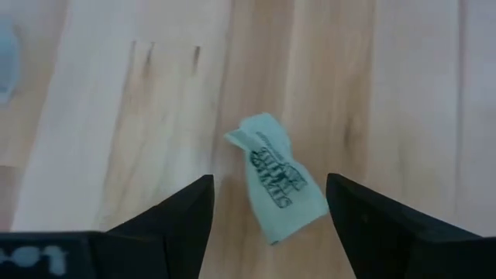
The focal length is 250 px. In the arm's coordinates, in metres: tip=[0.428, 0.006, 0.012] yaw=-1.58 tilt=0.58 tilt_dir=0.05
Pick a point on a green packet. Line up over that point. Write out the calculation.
Green packet: at (288, 201)
Going straight down, the gripper lands at: (271, 187)
Error right in the image: about 0.009 m
Error up in the image: about -0.007 m
Image right, in the arm's axes = (cos(yaw), sin(yaw)) = (cos(-1.58), sin(-1.58)) = (-0.009, -1.000)
Image up, in the arm's axes = (-sin(yaw), cos(yaw)) = (1.000, -0.009)
Move = error right * image right + error up * image up = 0.009 * (-0.009, -1.000) + (-0.007) * (1.000, -0.009) = (-0.007, -0.009) m
Target = tip + move = (0.428, 0.006) + (-0.007, -0.009) = (0.421, -0.003) m
Distance to move = sqrt((-0.007)^2 + (-0.009)^2) = 0.011 m
Already lined up (within 0.02 m)? 0.011 < 0.02, so yes
